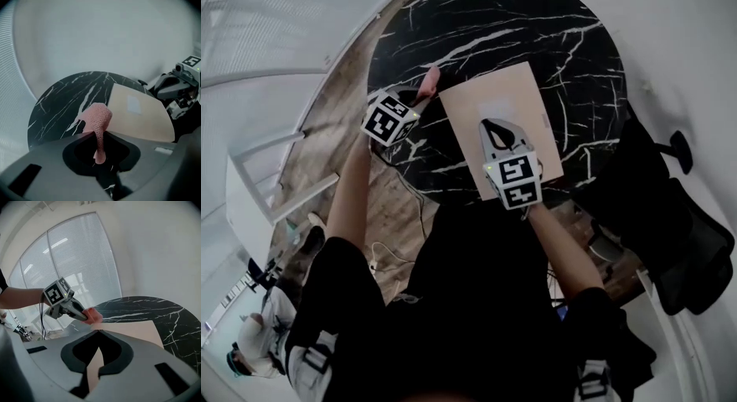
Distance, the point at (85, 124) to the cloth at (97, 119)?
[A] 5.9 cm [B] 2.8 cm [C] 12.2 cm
C
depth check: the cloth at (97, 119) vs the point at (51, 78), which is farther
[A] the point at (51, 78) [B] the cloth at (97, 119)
A
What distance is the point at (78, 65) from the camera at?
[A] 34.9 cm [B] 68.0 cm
B
